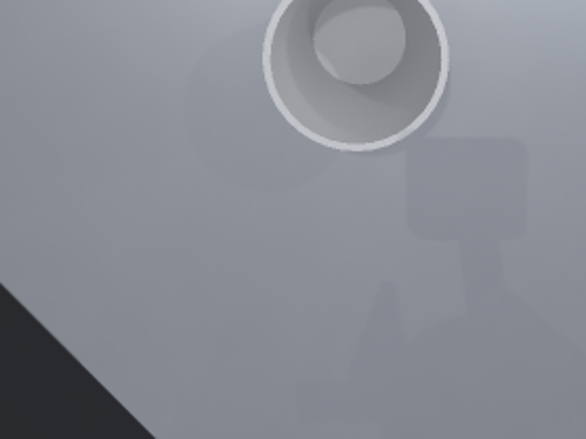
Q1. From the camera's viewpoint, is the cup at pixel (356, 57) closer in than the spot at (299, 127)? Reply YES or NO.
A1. NO

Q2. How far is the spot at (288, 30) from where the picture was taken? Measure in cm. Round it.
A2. 35

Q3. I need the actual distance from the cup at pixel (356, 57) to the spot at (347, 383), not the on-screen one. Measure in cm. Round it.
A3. 19

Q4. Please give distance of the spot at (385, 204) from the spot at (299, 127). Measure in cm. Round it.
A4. 11

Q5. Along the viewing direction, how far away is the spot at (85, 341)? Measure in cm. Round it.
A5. 47

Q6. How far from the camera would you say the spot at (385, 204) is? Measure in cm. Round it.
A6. 43

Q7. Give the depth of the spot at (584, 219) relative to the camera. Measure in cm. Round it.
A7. 42

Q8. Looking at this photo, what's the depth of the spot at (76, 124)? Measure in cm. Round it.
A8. 43

